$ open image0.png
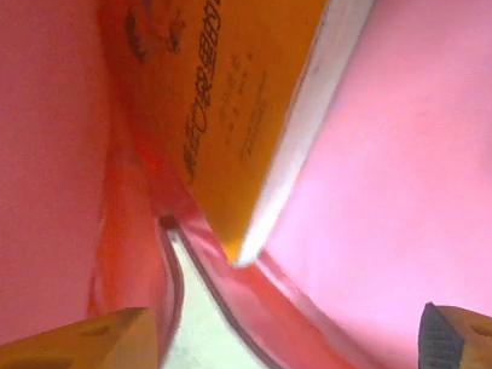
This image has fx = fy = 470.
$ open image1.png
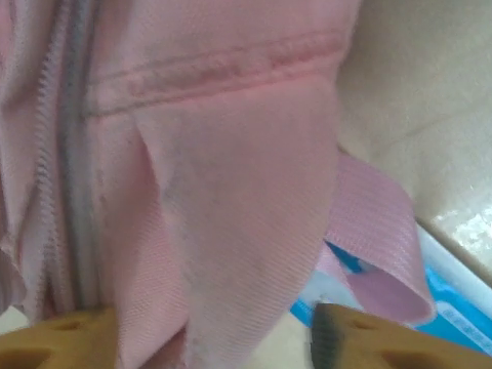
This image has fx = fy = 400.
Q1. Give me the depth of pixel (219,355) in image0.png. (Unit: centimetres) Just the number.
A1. 40

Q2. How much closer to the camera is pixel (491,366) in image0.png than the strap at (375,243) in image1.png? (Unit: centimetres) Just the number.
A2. 7

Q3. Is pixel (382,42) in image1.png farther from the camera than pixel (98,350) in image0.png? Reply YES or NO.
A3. YES

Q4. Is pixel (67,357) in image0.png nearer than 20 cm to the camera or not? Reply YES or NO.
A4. YES

